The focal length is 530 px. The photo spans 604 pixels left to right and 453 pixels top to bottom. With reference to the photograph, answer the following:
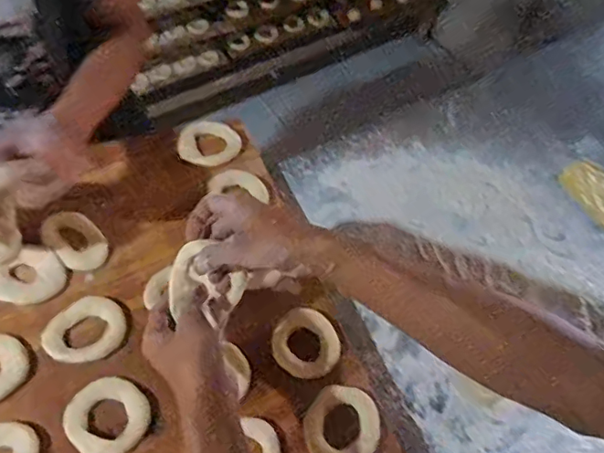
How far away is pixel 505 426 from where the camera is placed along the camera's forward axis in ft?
2.036

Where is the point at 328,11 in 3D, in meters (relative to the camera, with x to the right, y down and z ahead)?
(0.089, -0.722, 1.776)

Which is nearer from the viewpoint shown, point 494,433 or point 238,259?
point 238,259

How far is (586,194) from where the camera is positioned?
0.799 m

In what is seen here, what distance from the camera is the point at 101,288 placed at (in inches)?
24.58

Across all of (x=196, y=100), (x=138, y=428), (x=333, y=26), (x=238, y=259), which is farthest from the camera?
(x=333, y=26)

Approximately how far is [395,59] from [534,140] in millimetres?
447

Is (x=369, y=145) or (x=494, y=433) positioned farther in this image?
(x=369, y=145)

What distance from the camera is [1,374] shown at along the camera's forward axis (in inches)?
22.01

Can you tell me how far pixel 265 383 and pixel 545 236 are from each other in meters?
0.458

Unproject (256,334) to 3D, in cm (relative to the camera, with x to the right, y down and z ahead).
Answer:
(-5.1, 12.1, 59.2)

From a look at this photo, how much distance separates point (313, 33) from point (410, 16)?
340 mm

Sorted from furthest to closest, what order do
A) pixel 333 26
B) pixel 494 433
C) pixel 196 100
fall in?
1. pixel 333 26
2. pixel 196 100
3. pixel 494 433

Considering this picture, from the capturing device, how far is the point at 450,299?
1.465ft

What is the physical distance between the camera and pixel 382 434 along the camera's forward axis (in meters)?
0.557

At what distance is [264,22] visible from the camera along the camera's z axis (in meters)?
1.720

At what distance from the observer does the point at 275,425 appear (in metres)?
0.550

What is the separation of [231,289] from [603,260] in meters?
0.538

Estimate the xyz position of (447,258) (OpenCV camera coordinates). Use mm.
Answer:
(199, 43, 723)

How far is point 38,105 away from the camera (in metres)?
0.660

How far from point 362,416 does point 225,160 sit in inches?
14.75

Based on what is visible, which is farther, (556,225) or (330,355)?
(556,225)

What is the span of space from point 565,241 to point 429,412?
329 millimetres
